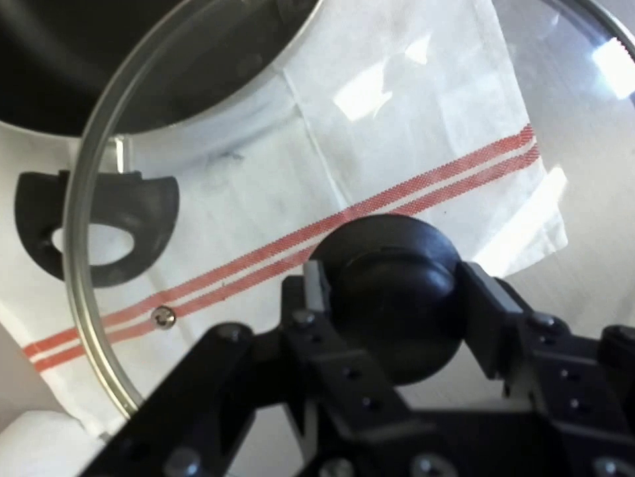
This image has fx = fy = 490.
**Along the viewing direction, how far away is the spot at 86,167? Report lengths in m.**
0.199 m

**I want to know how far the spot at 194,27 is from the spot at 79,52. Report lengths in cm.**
16.2 cm

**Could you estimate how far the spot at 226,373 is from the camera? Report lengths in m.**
0.101 m

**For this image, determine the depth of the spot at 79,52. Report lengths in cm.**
31.8 cm

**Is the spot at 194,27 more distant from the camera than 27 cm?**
no

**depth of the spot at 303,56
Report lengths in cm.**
31.8 cm

